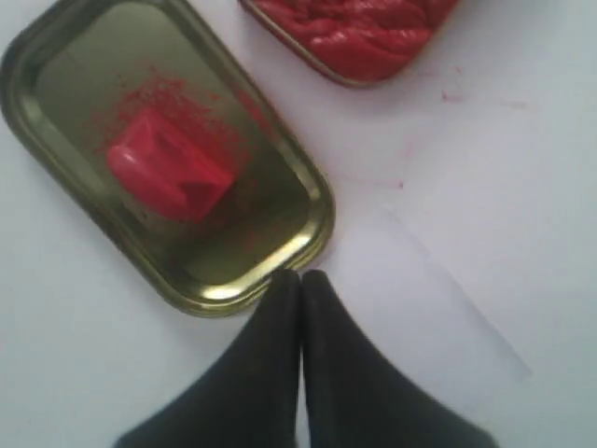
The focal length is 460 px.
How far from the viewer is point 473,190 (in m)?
0.20

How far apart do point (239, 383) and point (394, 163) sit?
0.14 metres

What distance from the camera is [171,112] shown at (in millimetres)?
192

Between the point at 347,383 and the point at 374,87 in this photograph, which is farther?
the point at 374,87

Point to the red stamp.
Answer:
(170, 173)

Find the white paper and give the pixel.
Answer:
(420, 308)

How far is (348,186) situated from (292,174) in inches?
0.97

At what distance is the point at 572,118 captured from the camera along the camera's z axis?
0.20 meters

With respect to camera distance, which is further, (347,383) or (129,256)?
(129,256)

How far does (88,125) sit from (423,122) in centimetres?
14.0

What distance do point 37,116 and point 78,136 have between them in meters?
0.02

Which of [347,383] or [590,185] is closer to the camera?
[347,383]

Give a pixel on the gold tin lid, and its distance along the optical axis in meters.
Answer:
[84,55], 0.188 meters

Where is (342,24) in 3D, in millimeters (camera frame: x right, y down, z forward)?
(18, -69, 181)

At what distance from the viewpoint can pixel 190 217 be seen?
182mm

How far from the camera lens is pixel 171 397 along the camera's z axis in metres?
0.21

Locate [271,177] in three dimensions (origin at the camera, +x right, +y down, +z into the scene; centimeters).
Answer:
(-1.1, -1.0, 19.6)

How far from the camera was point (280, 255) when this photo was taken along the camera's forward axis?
200 millimetres

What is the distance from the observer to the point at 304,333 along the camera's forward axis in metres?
0.10

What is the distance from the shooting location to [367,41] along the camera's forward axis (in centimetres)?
18.1

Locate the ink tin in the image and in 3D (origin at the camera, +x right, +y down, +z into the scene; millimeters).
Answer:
[365, 33], at (26, -65, 181)
